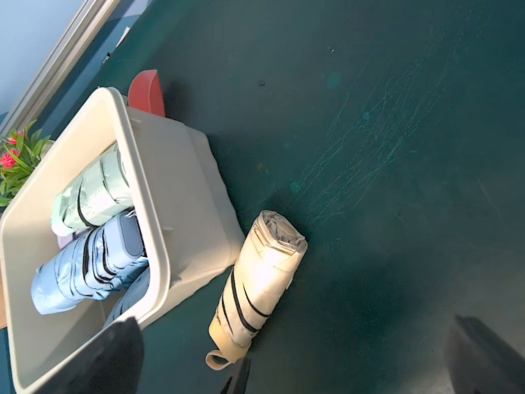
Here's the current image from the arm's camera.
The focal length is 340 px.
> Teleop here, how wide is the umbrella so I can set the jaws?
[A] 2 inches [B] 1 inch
[A]
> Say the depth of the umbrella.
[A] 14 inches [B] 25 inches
[A]
